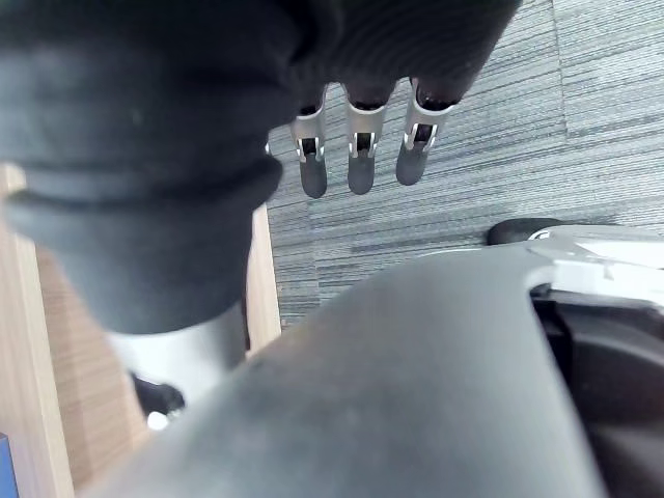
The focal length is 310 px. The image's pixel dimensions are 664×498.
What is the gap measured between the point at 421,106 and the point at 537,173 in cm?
51.2

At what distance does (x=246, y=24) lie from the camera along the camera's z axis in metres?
0.044

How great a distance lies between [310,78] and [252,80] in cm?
1.9

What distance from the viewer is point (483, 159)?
55.1 centimetres

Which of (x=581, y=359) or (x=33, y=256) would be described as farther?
(x=33, y=256)

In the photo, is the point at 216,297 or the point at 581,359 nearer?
the point at 216,297

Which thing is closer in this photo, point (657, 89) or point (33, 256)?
point (33, 256)

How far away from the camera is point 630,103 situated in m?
0.453

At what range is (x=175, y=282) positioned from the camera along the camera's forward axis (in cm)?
6.1

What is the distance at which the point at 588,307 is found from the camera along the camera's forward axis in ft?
0.379

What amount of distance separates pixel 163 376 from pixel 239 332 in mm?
19

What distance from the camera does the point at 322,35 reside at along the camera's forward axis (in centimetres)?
5.8

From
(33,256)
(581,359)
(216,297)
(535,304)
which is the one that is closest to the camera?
(216,297)

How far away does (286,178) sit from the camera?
74.4 centimetres

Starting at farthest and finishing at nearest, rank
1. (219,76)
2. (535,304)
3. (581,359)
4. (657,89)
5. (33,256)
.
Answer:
1. (657,89)
2. (33,256)
3. (535,304)
4. (581,359)
5. (219,76)

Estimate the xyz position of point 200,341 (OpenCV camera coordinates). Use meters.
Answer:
(-0.028, 0.019, 0.072)

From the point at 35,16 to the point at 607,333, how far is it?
143 millimetres

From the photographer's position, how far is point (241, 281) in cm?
7.4

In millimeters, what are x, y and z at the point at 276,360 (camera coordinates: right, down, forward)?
(-12, 25, 77)

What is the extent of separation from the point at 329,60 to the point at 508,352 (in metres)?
0.084

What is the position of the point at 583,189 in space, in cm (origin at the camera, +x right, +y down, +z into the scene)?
(40.6, -11.2, 49.0)

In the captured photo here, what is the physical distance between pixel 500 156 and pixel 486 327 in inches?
21.62

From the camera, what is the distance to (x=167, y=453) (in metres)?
0.052
